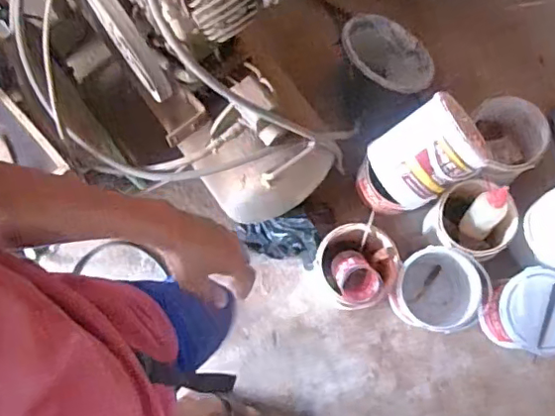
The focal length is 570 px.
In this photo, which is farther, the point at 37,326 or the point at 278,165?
the point at 278,165

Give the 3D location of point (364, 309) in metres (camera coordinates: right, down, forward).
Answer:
(0.212, 0.249, 1.383)

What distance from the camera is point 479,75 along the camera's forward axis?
63.51 inches

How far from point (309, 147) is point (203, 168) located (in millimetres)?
216

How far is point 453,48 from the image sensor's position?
5.376 feet

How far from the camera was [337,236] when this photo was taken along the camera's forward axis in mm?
1278

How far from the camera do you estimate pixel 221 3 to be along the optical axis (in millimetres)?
916

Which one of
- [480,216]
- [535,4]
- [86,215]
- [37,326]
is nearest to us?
[37,326]

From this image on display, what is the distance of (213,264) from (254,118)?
486 millimetres

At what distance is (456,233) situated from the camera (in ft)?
4.37

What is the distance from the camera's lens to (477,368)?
52.98 inches

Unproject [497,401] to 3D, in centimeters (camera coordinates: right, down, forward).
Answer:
(51.5, 45.4, 131.9)

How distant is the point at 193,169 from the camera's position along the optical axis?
112.7cm

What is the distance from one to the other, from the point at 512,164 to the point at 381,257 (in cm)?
37.8

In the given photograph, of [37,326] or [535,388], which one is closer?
[37,326]

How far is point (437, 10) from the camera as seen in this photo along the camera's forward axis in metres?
1.64

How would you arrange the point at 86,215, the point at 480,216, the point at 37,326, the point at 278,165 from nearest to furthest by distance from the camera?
1. the point at 37,326
2. the point at 86,215
3. the point at 278,165
4. the point at 480,216

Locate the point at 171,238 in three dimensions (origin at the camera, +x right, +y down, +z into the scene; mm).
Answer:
(-111, 32, 600)

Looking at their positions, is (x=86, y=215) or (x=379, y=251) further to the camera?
(x=379, y=251)

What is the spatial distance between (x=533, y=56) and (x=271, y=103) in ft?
2.94

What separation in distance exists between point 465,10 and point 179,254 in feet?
4.39

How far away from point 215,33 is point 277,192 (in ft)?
1.39

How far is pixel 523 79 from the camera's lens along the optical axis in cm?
157.2
